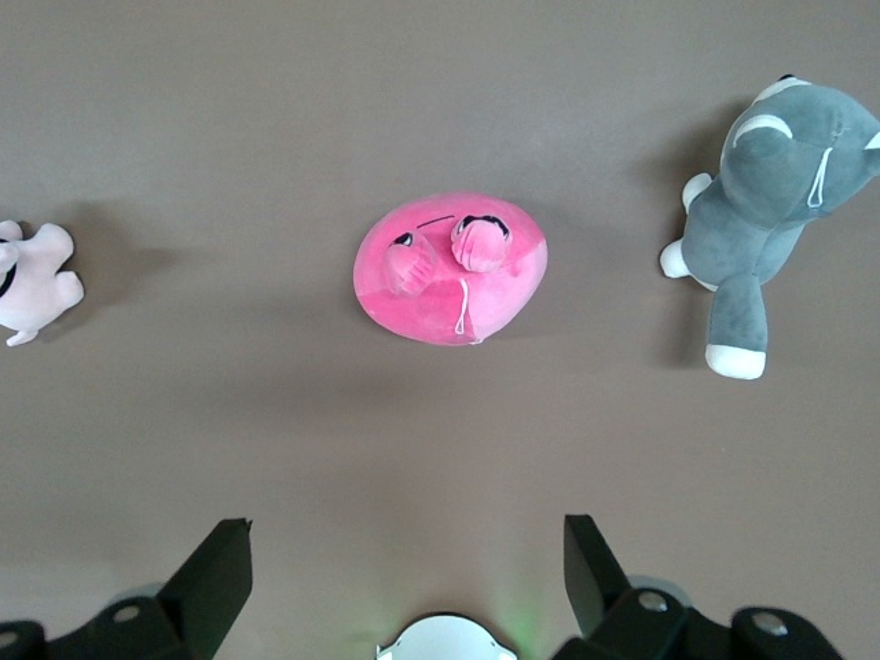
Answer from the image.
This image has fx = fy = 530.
The width of the pink toy at column 450, row 264 is 18 centimetres.
